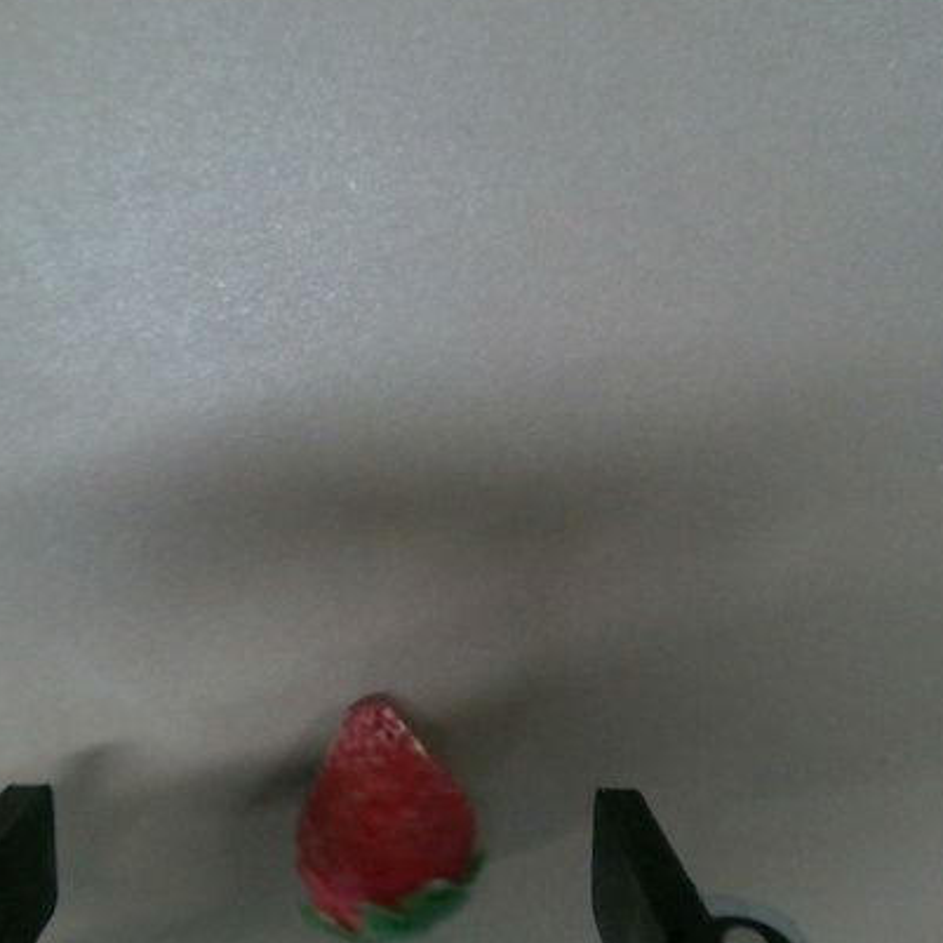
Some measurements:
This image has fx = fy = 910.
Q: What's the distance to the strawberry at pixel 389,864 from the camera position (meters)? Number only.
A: 0.142
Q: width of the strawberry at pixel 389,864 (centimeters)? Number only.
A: 3.0
